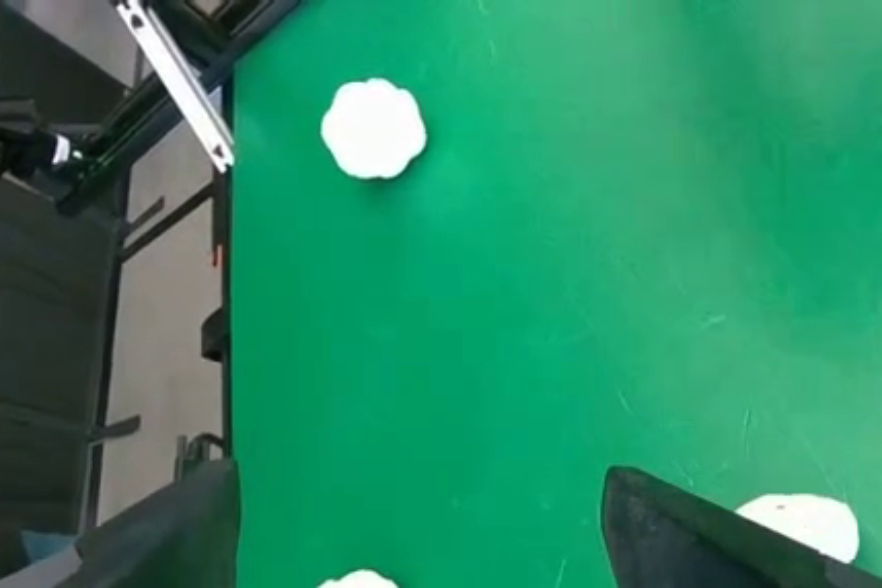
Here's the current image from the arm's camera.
1. What's the minimum gripper opening that fits around the white bulb located at (375, 134) in mm? No need to be exact. Don't use digits.
fifty-seven millimetres
2. For this image, determine the depth of the white bulb located at (375, 134). Measure in mm. No need to be exact. Don't use digits.
three hundred eighty-nine millimetres
